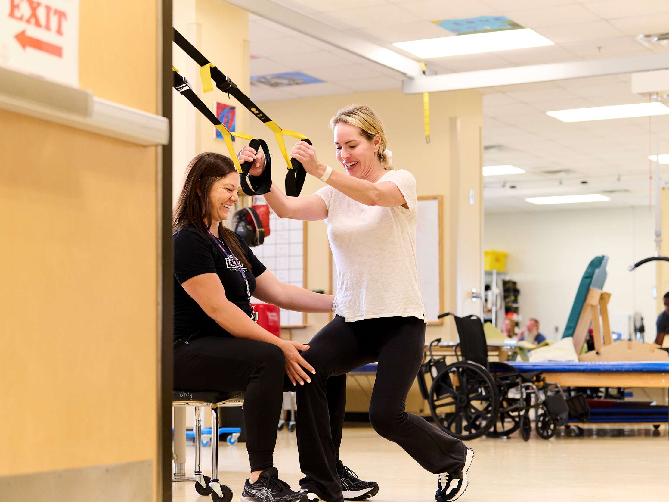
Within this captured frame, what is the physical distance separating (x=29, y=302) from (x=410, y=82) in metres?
6.64

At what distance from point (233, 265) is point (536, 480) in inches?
76.6

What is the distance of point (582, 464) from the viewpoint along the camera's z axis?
16.3 ft

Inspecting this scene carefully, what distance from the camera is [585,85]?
913 cm

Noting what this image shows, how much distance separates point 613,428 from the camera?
7636 mm

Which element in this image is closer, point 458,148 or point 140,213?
point 140,213

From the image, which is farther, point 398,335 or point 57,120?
point 398,335

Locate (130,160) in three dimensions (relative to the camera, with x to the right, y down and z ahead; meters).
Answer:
(-0.43, -0.19, 1.93)

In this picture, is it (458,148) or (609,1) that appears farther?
(458,148)

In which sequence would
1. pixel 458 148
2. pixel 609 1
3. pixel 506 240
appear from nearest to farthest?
pixel 609 1
pixel 458 148
pixel 506 240

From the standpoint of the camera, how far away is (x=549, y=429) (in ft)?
22.1

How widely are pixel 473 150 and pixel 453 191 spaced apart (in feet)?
1.86

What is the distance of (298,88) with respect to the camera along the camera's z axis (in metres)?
9.35

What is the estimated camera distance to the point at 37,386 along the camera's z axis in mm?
1690

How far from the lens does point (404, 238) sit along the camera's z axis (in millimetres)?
3241

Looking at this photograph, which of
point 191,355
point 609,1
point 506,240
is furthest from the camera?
point 506,240

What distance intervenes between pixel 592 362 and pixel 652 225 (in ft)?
40.7

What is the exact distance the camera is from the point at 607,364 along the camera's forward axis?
6.85m

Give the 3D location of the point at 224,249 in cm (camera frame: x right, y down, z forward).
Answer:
(-39, 0, 324)

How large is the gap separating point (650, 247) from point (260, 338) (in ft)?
56.1

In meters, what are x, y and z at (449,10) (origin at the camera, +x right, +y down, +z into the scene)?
(0.88, -1.83, 6.92)

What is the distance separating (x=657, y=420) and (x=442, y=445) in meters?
4.41

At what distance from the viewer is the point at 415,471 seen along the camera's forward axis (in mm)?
4636
